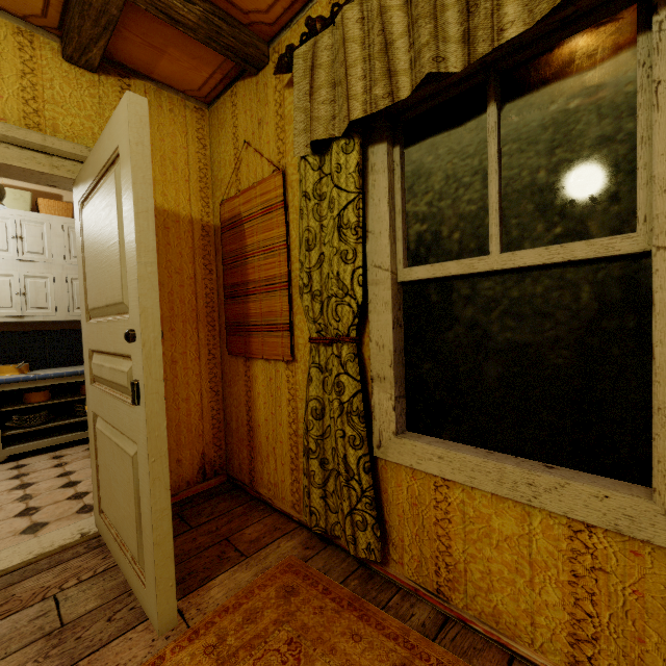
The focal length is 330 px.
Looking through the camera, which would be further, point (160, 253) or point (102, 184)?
point (160, 253)

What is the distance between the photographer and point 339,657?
4.00ft

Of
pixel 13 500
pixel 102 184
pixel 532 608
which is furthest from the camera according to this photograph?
pixel 13 500

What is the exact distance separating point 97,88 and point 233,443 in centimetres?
249

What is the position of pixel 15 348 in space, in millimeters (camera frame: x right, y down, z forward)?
(-3502, 166, 3668)

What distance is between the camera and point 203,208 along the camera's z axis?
2.52 meters

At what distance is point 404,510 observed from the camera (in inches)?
59.5

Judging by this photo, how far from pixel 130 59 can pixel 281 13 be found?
1027 mm

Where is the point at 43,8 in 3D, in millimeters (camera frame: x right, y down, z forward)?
(-1512, -1691, 1737)

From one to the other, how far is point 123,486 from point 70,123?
80.8 inches

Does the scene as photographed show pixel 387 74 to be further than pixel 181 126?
No

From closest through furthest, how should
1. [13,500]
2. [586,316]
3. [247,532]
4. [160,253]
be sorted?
[586,316]
[247,532]
[160,253]
[13,500]

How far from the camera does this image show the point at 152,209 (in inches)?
50.9

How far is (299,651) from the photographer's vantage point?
1.24 meters

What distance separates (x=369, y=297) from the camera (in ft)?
5.07

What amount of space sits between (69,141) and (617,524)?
2.98 m

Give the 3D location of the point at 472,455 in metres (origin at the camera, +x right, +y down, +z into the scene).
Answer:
(0.54, 0.47, 1.29)

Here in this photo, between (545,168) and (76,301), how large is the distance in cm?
438

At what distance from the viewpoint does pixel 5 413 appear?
3549mm

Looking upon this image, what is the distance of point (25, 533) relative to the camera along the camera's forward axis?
2.06 meters

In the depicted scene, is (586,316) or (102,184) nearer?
(586,316)

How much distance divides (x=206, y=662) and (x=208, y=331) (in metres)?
1.87

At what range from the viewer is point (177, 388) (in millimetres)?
2379
